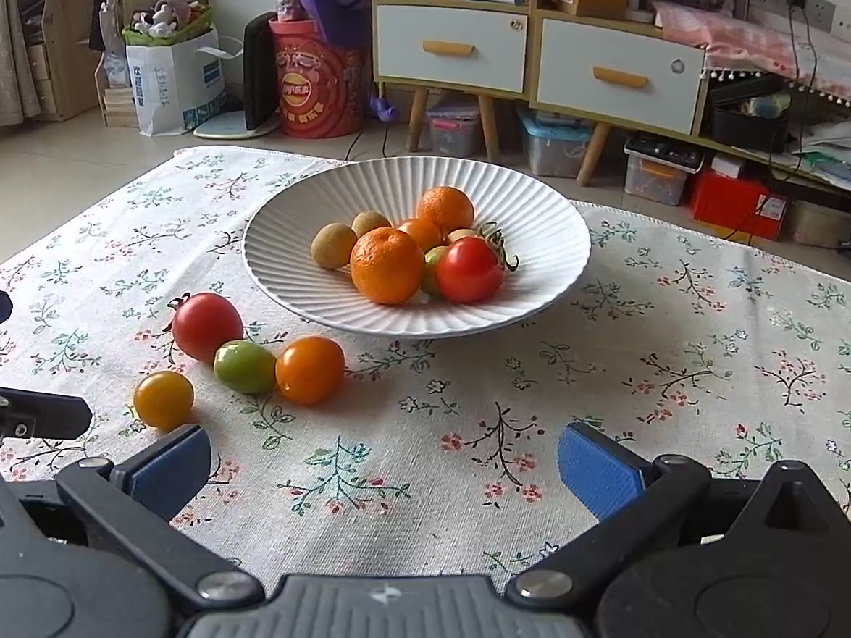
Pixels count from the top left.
[INFO] closest between the tomato @ (470, 273) and the red bucket @ (321, 80): tomato
[INFO] width (the smooth orange fruit @ (386, 263)) (m): 0.041
[INFO] the plate @ (547, 234) ↔ the smooth orange fruit @ (386, 263) distance (m): 0.113
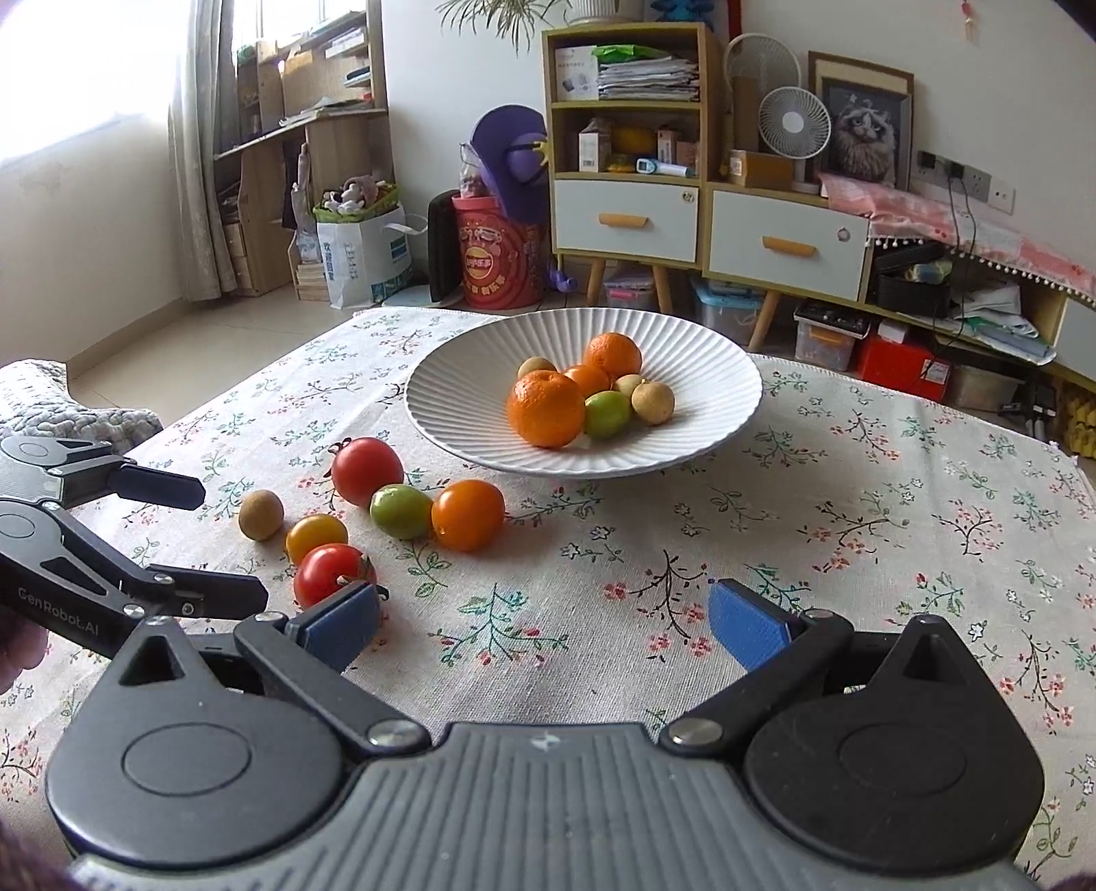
[INFO] closest between the smooth orange fruit @ (546, 404) and the white ribbed plate @ (458, 388): smooth orange fruit
[INFO] width (the tan round fruit @ (652, 400)) (m): 0.024
[INFO] the tan round fruit @ (652, 400) ↔ the white ribbed plate @ (458, 388) distance (m): 0.120
